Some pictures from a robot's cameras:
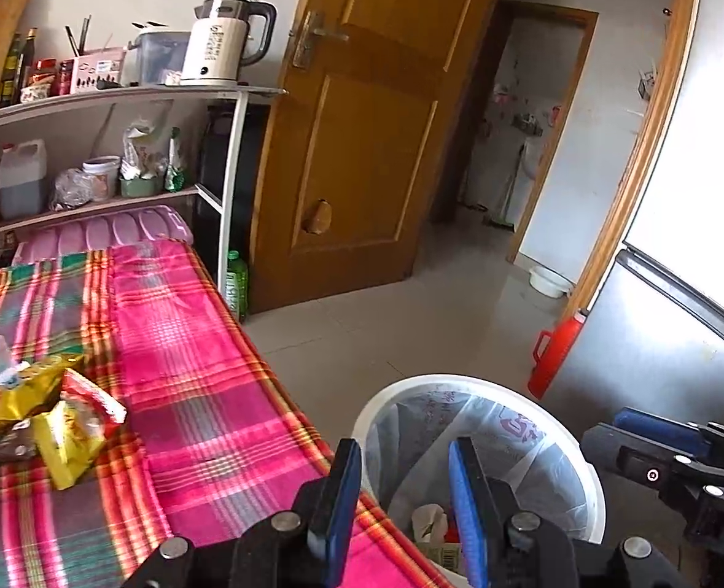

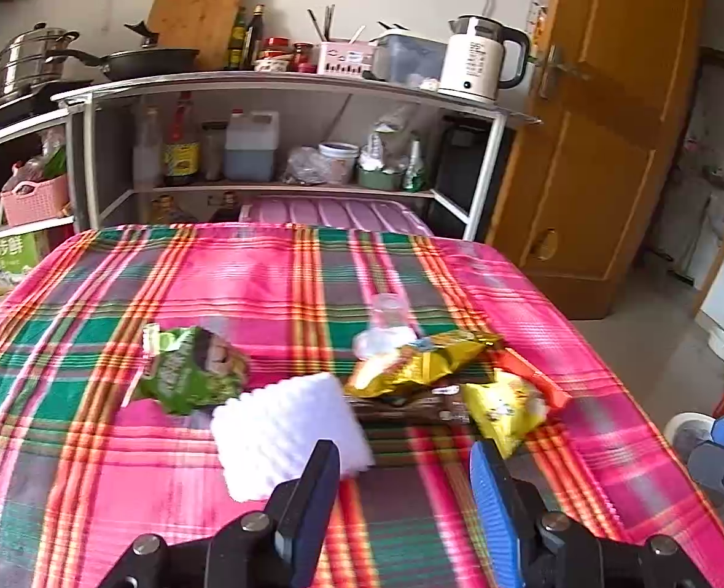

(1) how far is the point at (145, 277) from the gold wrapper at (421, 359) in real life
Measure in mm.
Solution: 271 millimetres
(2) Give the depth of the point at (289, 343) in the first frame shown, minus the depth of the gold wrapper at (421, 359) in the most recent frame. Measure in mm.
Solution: 925 millimetres
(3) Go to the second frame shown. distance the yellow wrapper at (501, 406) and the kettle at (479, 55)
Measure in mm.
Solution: 872 millimetres
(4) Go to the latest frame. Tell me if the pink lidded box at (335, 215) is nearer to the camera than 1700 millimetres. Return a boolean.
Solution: True
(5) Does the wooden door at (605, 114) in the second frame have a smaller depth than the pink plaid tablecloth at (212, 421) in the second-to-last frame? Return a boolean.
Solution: False
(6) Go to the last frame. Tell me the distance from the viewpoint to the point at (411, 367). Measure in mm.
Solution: 229 millimetres
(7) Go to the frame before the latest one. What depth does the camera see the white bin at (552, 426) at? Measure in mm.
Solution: 344 millimetres
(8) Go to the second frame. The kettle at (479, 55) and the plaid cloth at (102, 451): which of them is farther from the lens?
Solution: The kettle
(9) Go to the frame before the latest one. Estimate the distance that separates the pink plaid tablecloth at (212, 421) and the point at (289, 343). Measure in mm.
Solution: 953 millimetres
